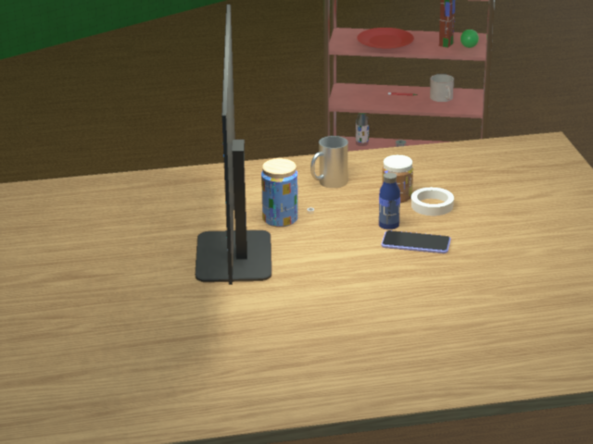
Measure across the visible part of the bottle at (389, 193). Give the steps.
Physical size: about 13.7 cm
Opposite edges: (389, 173), (389, 229)
Size in pixels = 229 - 173 = 56 px
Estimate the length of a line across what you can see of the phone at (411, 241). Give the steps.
Physical size: about 15.0 cm
Opposite edges: (383, 238), (448, 245)
Size in pixels = sqrt((448 - 383)^2 + (245 - 238)^2) = 65 px
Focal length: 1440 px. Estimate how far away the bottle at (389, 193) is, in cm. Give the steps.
Distance = focal length * physical size / size in pixels = 1440 * 13.7 / 56 = 352.3 cm
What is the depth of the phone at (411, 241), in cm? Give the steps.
Distance = focal length * physical size / size in pixels = 1440 * 15.0 / 65 = 332.3 cm
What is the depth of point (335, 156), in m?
3.509
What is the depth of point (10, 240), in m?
3.335
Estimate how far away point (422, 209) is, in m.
3.421
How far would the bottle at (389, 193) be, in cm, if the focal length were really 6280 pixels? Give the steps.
Distance = focal length * physical size / size in pixels = 6280 * 13.7 / 56 = 1536.4 cm
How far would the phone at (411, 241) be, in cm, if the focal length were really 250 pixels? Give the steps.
Distance = focal length * physical size / size in pixels = 250 * 15.0 / 65 = 57.7 cm
